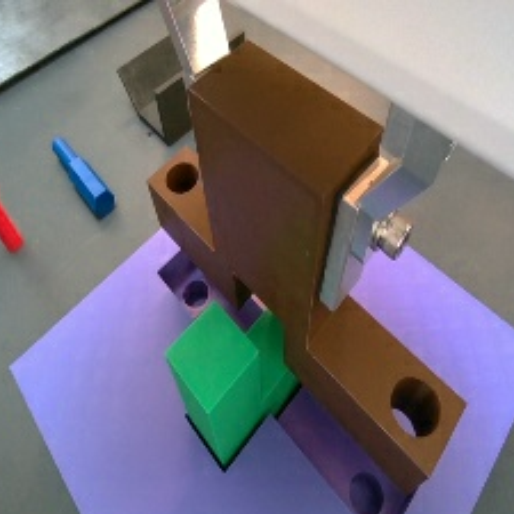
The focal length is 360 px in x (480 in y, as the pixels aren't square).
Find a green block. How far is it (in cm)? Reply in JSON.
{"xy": [215, 371], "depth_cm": 15.3}
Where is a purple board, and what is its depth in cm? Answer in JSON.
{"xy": [101, 391], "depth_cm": 21.1}
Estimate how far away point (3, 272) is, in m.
0.33
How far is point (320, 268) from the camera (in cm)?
13.2
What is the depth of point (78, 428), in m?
0.20
